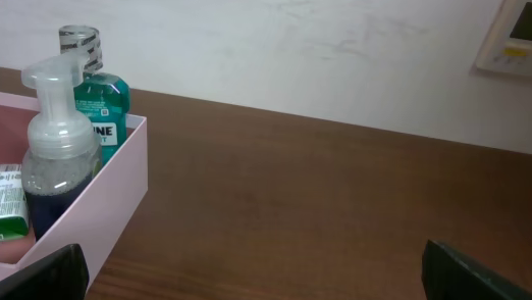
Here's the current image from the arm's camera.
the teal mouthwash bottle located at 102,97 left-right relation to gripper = Left
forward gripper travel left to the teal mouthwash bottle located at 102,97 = 21 centimeters
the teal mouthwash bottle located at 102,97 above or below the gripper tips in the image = Above
